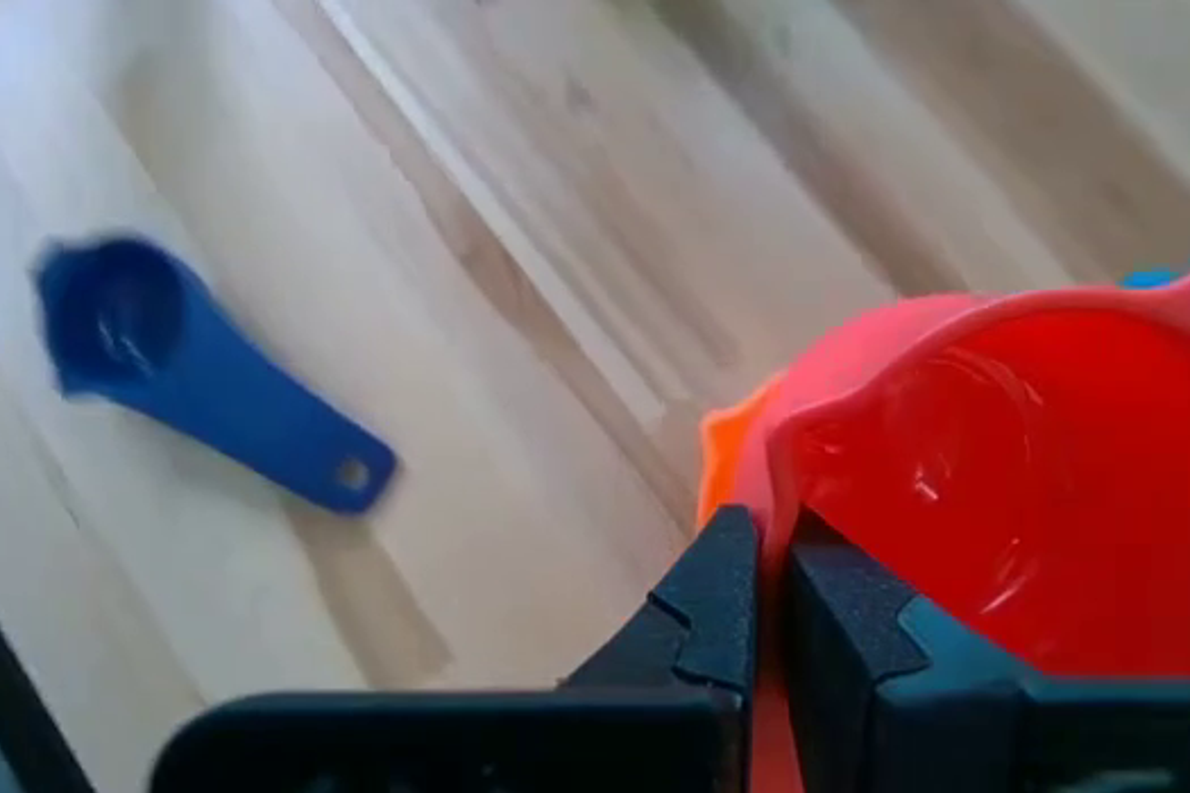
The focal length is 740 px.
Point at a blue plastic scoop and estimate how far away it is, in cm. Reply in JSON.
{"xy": [148, 347], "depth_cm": 24.8}
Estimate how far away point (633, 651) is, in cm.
6.3
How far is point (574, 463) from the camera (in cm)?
23.7
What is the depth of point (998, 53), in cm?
22.8
